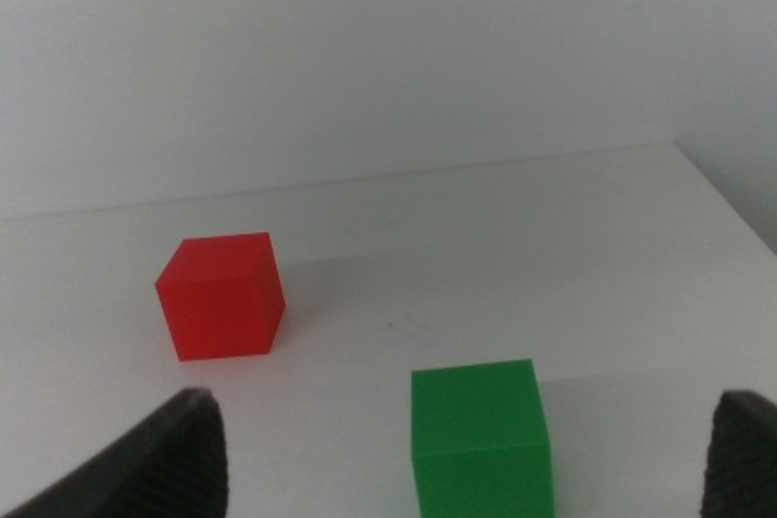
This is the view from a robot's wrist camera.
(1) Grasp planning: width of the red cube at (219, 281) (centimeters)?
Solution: 6.8 cm
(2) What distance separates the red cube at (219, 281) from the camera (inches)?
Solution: About 16.3 in from the camera.
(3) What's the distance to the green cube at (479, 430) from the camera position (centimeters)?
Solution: Close to 28.3 cm.
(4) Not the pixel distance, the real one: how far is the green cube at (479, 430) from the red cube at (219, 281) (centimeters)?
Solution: About 18.6 cm, straight-line.
